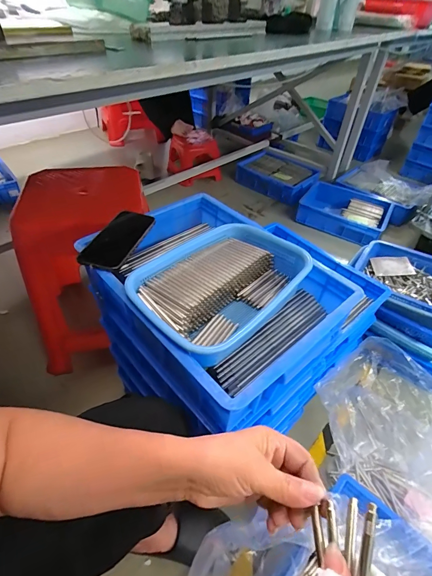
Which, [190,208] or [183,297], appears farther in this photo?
[190,208]

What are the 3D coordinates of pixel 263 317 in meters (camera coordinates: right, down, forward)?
(0.079, 0.049, 0.524)

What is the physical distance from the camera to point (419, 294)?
900 millimetres

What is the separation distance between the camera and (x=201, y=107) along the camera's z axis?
251.0 cm

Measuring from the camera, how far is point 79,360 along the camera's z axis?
35.30 inches

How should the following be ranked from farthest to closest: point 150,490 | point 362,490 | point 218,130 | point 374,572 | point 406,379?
point 218,130, point 406,379, point 362,490, point 150,490, point 374,572

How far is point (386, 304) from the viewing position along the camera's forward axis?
0.875 m

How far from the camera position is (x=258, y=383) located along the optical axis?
1.250ft

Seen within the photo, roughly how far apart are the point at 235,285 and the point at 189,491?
0.330 meters

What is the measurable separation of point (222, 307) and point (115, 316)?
18.8 centimetres

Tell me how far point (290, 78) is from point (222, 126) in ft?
1.671

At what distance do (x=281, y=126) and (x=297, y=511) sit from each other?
2584mm

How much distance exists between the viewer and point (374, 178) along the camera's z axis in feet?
5.721

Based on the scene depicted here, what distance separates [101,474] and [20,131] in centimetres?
203.1

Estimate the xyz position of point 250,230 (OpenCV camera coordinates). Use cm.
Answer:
(6.6, -11.0, 60.4)

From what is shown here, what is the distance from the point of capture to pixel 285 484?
0.263 m

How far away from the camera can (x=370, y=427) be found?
32.12 inches

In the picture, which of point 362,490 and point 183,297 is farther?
point 362,490

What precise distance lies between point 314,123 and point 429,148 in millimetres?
779

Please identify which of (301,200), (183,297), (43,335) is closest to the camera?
(183,297)

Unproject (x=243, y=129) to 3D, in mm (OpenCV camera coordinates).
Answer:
(177, -1036, 2048)

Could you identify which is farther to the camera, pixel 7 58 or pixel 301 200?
pixel 301 200

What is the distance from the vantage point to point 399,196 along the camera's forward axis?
1.586 m
